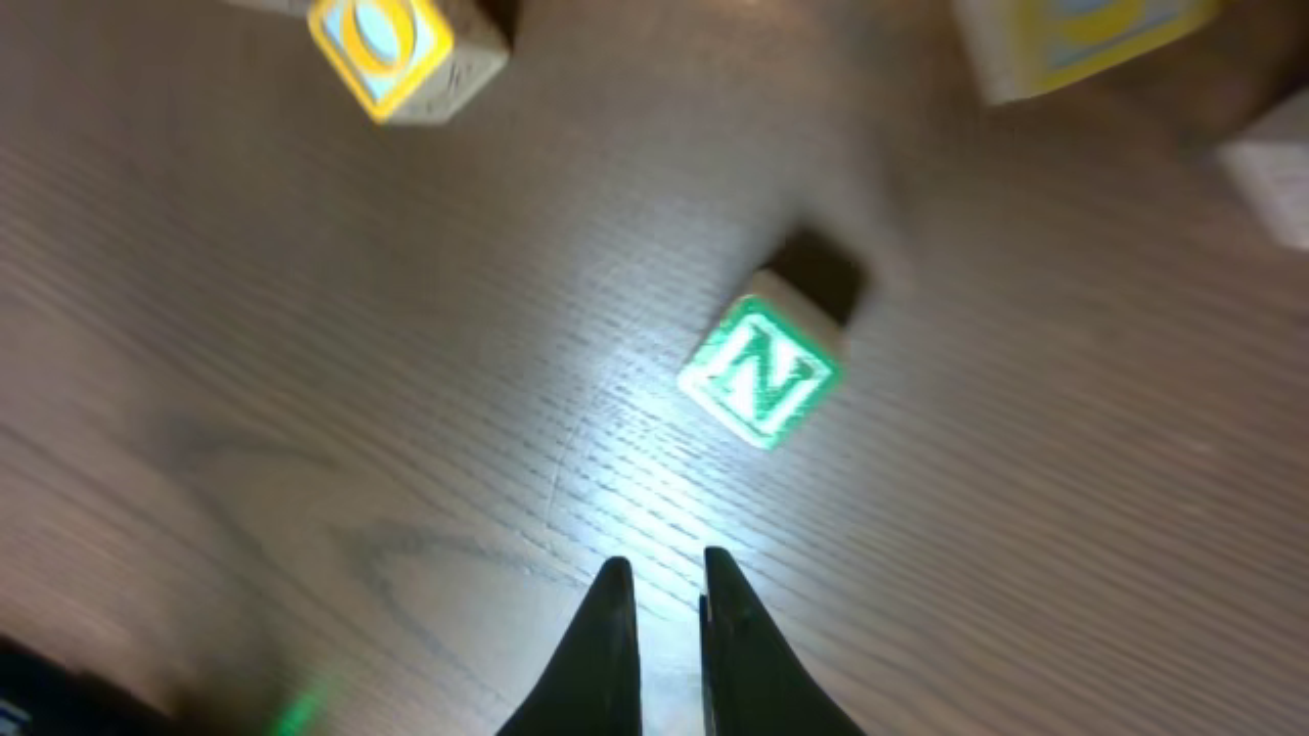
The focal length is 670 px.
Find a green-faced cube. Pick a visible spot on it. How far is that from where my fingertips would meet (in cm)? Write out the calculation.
Where the fingertips would meet: pixel (646, 608), depth: about 9.5 cm
Green-faced cube: pixel (761, 375), depth: about 15.7 cm
Forward = object depth - fingertip depth = 15.7 - 9.5 = 6.2 cm
Right of the fingertips: about 2.7 cm
Down from the fingertips: about -3.2 cm
Straight-line distance = sqrt(forward^2 + right^2 + down^2) = sqrt(6.2^2 + 2.7^2 + (-3.2)^2) = 7.5 cm
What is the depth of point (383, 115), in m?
0.161
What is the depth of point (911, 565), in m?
0.196
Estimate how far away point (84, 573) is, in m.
0.301
